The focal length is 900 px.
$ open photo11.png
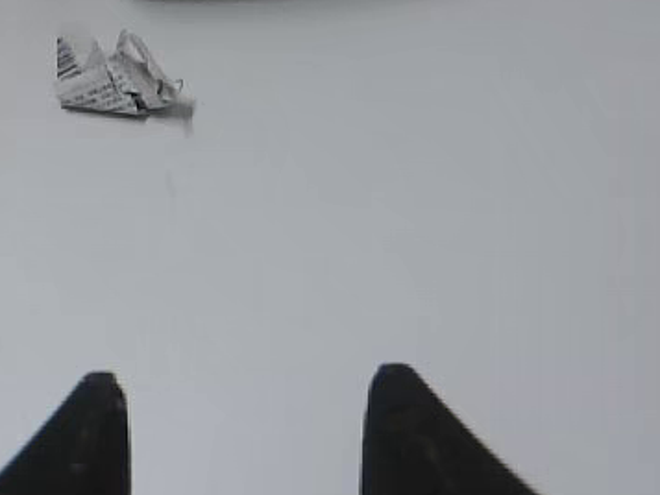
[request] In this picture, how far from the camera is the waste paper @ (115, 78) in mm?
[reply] 466 millimeters
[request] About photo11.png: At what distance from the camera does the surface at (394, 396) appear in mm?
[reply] 109 millimeters
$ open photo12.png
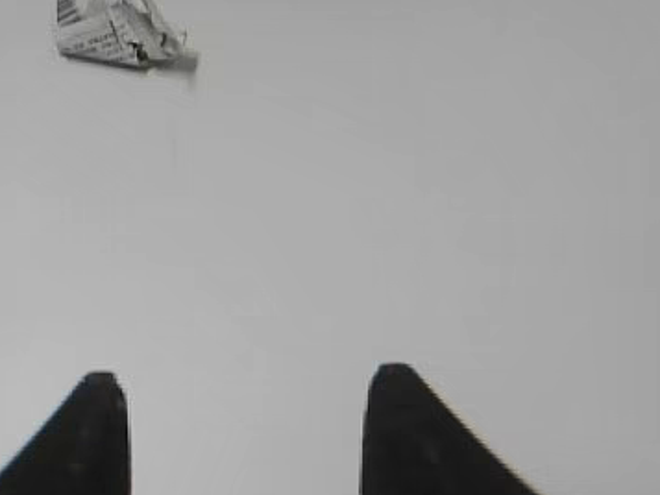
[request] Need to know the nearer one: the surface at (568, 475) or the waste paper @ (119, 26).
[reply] The surface at (568, 475)
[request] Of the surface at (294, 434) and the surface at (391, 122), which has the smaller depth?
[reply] The surface at (294, 434)
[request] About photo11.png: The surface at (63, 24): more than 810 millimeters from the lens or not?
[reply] Nope
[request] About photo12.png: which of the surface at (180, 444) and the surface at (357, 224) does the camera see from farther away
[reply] The surface at (357, 224)
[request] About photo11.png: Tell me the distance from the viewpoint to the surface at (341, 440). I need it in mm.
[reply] 343 millimeters
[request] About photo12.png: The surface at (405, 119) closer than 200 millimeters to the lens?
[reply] Nope
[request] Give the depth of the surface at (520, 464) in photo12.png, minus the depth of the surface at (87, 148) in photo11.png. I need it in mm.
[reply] -110 millimeters
